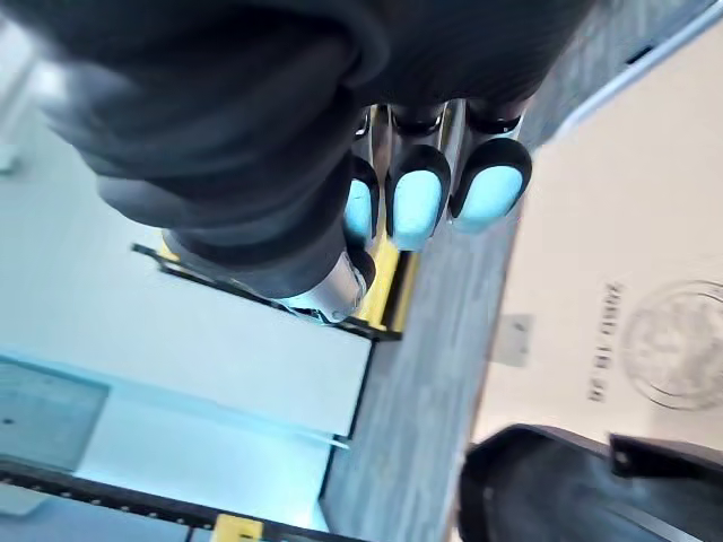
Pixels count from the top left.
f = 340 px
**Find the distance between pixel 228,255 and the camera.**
Pixel 228,255 sits about 7.2 cm away.

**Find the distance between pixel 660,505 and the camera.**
Pixel 660,505 sits about 15.7 cm away.

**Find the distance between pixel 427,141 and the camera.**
Pixel 427,141 sits about 9.1 cm away.

